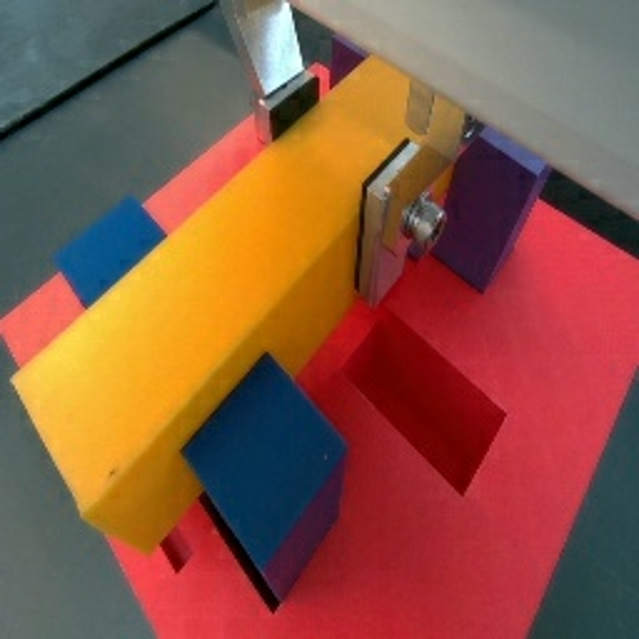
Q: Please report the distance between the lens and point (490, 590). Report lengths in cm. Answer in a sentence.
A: The camera sees point (490, 590) at a depth of 12.9 centimetres.
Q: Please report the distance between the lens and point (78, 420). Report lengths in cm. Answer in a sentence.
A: The camera sees point (78, 420) at a depth of 8.8 centimetres.
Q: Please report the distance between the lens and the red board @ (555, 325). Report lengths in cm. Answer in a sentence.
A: The camera sees the red board @ (555, 325) at a depth of 17.4 centimetres.
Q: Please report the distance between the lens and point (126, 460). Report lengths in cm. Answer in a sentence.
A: The camera sees point (126, 460) at a depth of 8.4 centimetres.
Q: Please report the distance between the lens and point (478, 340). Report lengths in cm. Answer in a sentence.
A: The camera sees point (478, 340) at a depth of 17.2 centimetres.
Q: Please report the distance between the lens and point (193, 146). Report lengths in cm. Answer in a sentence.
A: The camera sees point (193, 146) at a depth of 32.7 centimetres.
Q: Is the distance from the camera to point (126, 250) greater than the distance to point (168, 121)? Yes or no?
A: no
